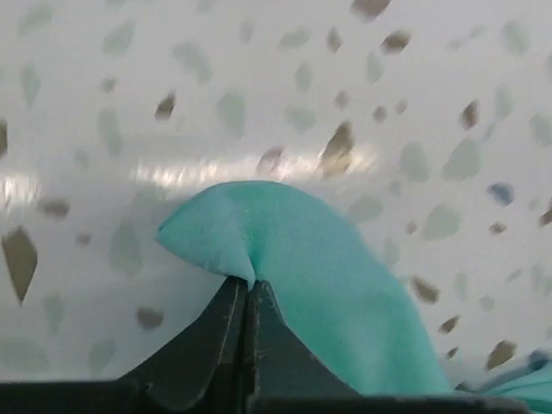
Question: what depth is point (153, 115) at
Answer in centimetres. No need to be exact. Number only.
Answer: 19

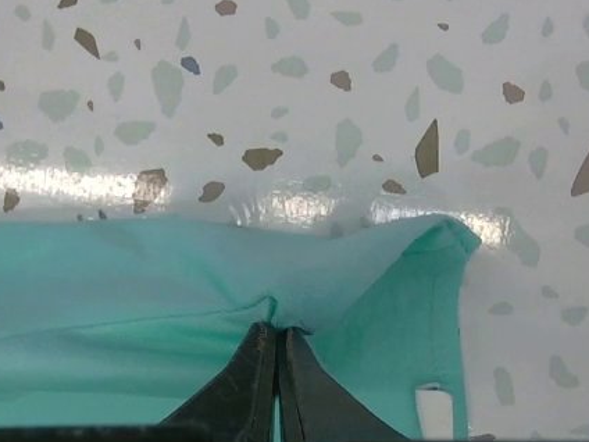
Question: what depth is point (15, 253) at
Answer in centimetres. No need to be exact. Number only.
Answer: 27

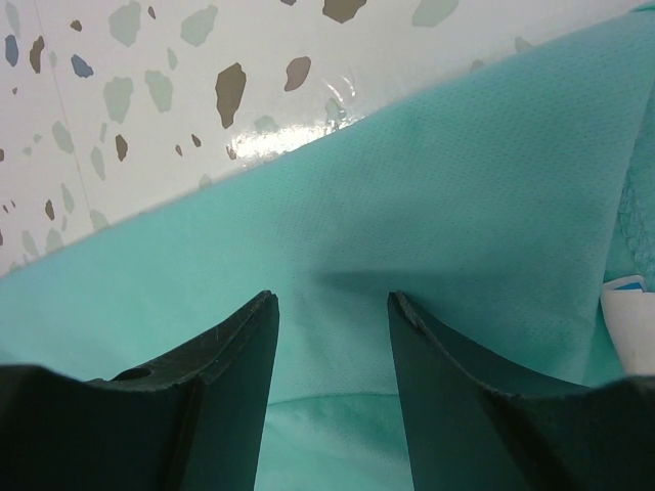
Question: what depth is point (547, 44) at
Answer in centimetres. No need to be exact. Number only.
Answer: 11

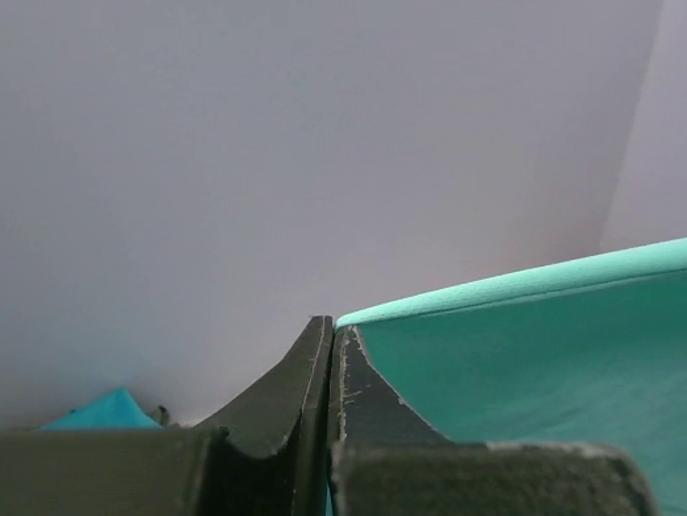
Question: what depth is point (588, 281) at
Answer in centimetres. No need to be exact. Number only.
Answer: 14

